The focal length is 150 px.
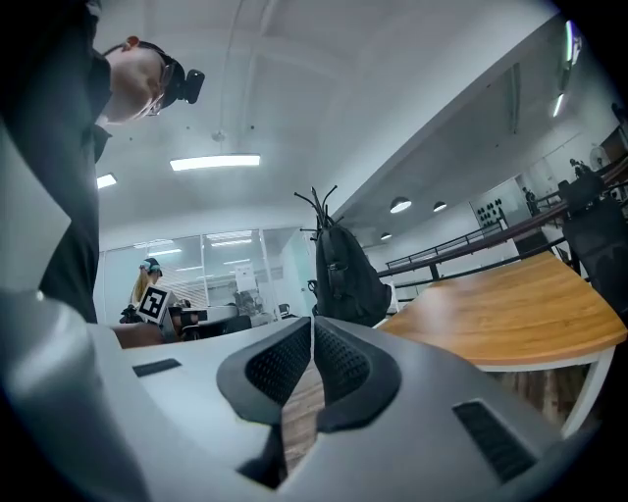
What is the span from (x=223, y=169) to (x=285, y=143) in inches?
48.27

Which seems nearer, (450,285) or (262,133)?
(450,285)

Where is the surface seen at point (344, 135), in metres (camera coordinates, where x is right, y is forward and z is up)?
(0.458, 1.957, 1.752)

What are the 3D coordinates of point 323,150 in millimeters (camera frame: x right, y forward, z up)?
(153, 2533, 1877)

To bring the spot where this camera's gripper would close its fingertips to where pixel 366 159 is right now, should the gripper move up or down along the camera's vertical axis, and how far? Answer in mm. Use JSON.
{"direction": "up", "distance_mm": 1208}

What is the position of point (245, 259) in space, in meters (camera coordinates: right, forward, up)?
(-1.287, 2.604, -0.196)

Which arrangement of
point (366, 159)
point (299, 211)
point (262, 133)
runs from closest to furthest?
point (366, 159)
point (262, 133)
point (299, 211)

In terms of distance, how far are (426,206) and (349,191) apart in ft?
13.638

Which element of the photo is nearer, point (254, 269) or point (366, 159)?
point (366, 159)

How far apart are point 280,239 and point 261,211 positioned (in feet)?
2.375

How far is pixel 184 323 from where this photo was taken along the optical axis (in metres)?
0.216

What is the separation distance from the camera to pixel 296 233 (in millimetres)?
3220

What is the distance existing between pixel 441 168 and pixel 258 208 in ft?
15.336

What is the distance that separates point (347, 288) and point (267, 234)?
2.626 meters

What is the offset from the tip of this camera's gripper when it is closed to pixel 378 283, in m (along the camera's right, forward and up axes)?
(0.278, 0.496, -0.098)

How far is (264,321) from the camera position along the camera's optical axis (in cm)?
237.6

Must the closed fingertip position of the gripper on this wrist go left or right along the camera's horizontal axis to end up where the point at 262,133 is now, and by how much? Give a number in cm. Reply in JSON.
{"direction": "left", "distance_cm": 90.7}

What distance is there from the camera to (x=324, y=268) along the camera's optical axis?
71.3 cm

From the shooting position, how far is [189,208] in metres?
2.405

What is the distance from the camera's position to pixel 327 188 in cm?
263.3

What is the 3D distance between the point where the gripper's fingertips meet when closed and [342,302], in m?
0.566

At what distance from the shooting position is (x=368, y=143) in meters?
1.606

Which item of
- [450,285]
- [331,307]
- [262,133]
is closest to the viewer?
[331,307]

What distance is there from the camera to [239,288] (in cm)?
233.0

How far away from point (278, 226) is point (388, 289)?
2.713m

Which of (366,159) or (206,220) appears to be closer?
(366,159)

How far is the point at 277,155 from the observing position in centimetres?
257.3
